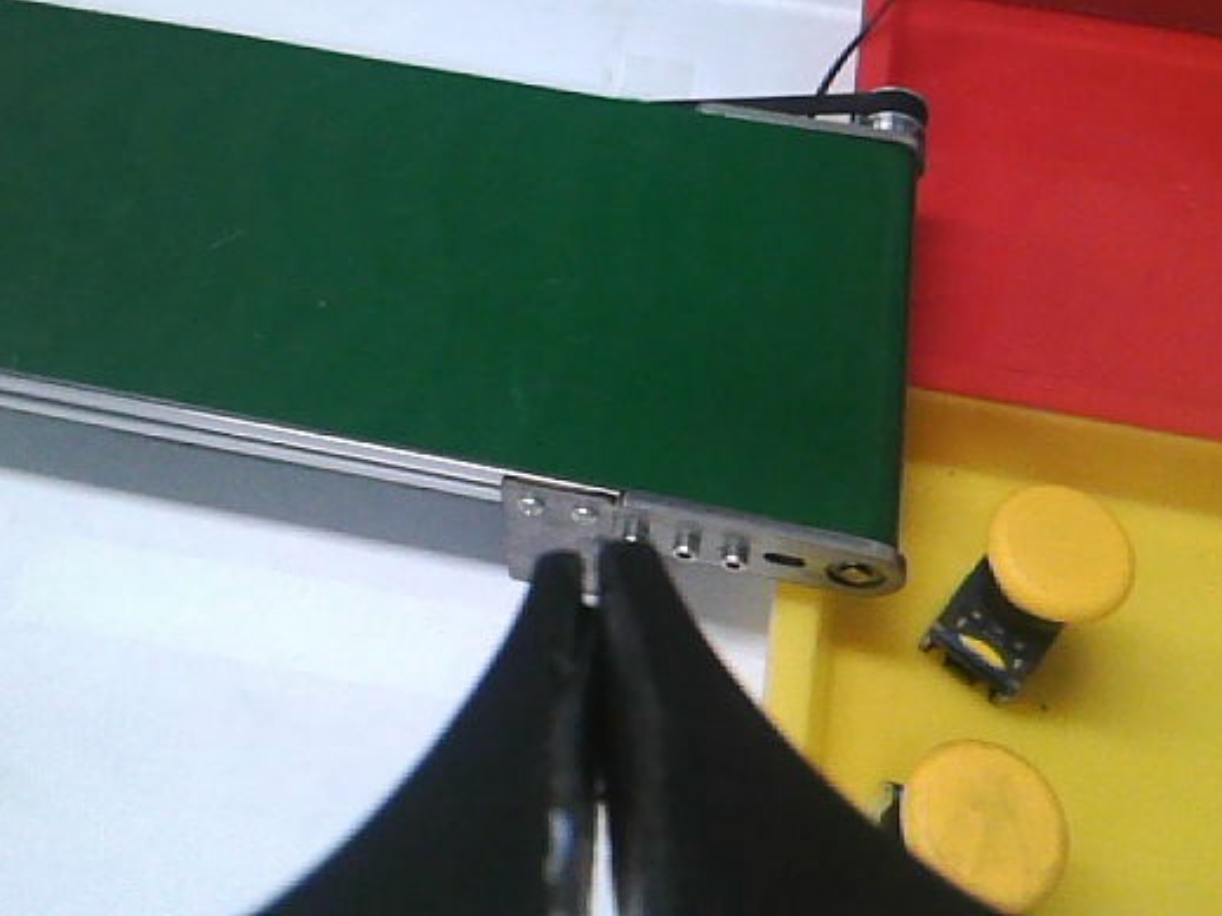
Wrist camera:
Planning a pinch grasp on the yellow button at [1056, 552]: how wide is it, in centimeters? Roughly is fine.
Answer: 4 cm
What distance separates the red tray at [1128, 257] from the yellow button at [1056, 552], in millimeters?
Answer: 198 mm
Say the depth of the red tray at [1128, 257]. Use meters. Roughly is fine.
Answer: 0.46 m
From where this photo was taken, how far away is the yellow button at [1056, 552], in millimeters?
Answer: 308 mm
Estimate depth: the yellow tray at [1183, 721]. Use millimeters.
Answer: 359 mm
